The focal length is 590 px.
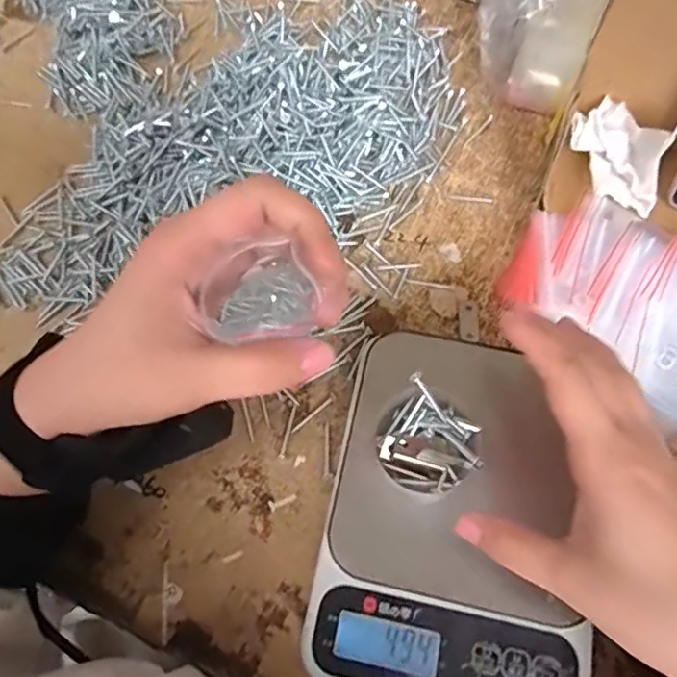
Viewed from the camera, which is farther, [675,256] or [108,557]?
[675,256]

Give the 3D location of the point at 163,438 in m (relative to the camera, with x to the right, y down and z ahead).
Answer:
(-0.084, 0.048, 0.287)

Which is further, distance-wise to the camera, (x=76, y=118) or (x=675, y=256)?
(x=76, y=118)

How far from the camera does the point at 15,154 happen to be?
0.444m

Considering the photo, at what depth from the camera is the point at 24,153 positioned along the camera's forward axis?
44.3 centimetres

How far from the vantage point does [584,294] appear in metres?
0.367

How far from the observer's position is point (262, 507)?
0.353 meters

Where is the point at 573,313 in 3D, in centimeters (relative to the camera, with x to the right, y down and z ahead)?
(14.7, -1.6, 36.4)

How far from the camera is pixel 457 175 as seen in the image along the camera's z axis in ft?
1.403

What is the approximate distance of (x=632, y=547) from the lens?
220 mm

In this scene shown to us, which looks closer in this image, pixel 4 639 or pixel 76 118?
pixel 4 639

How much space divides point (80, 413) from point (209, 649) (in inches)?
6.87

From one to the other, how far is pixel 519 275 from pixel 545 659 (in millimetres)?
221

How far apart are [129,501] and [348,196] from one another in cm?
24.4

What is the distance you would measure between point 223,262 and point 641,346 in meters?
0.279

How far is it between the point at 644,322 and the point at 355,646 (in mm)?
258

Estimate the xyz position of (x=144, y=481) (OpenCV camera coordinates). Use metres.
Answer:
(-0.117, 0.086, 0.362)

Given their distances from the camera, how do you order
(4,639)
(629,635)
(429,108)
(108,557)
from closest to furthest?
(629,635) → (4,639) → (108,557) → (429,108)

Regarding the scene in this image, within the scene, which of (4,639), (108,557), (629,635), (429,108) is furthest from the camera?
(429,108)

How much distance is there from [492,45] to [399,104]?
92mm

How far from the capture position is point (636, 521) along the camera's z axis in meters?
0.221

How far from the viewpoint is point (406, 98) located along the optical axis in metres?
0.439

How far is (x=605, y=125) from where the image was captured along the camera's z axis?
39.8 cm
